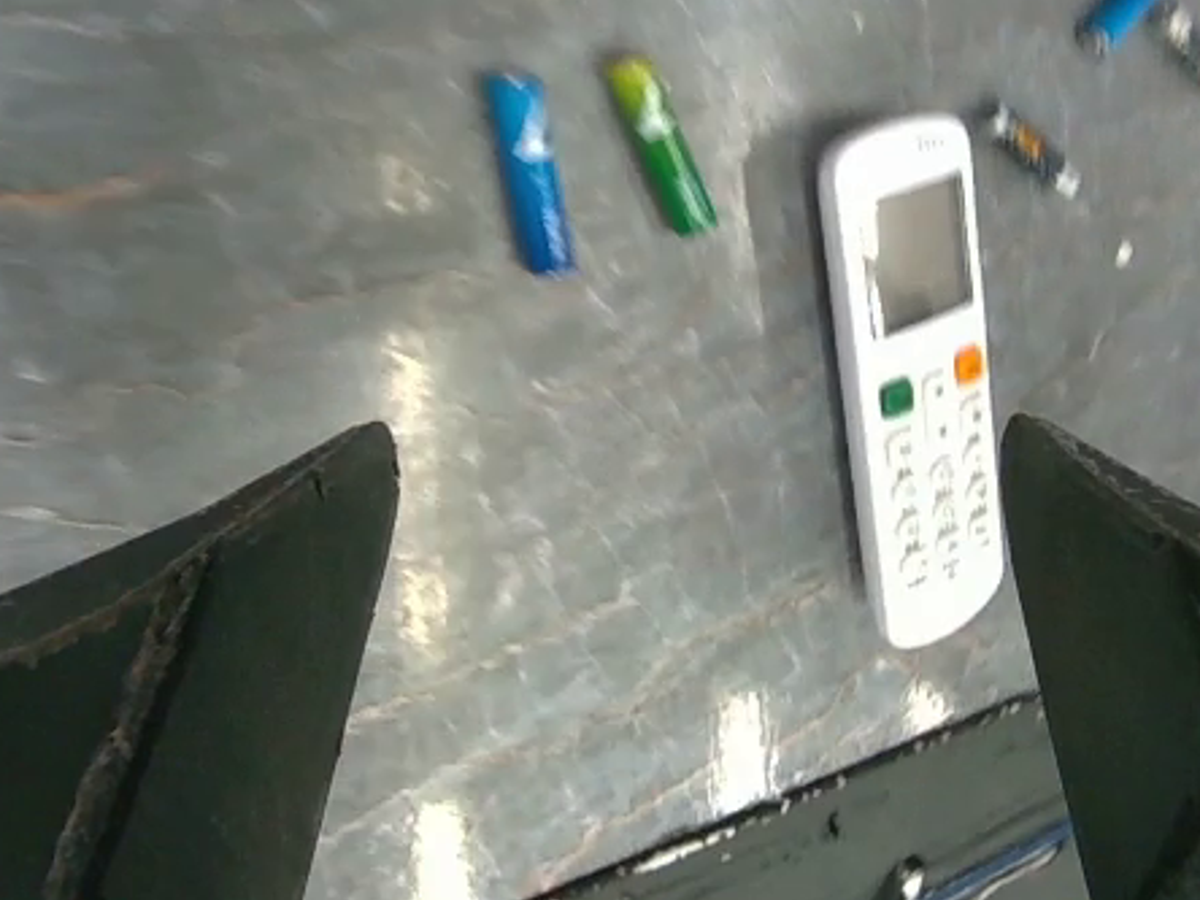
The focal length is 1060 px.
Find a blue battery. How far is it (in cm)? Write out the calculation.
Position in the image: (517, 95)
Opposite edges: (510, 71), (552, 273)
Span in pixels = √((552 - 510)² + (273 - 71)²) = 206 px
Real span ≈ 4.3 cm
Depth = focal length × real span / span in pixels = 1060 × 4.3 / 206 = 22.1 cm
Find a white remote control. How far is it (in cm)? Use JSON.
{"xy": [895, 185], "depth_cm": 26.0}
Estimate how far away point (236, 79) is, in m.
0.196
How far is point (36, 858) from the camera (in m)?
0.071
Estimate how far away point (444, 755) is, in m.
0.245
